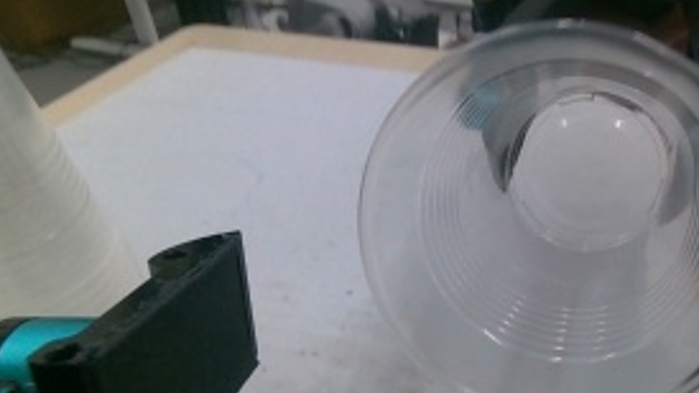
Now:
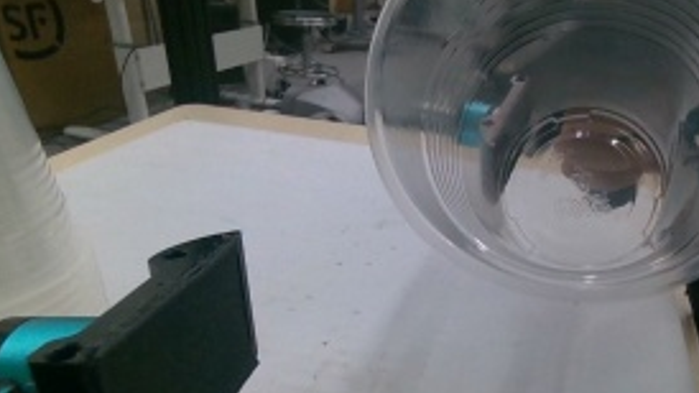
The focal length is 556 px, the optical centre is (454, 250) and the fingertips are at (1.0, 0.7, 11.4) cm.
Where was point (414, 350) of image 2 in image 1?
[434, 301]
